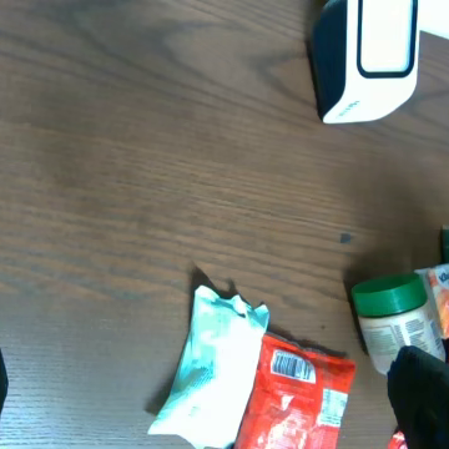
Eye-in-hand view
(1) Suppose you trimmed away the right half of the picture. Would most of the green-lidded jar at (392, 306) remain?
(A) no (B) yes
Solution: A
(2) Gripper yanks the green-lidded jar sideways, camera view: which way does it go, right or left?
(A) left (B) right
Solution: A
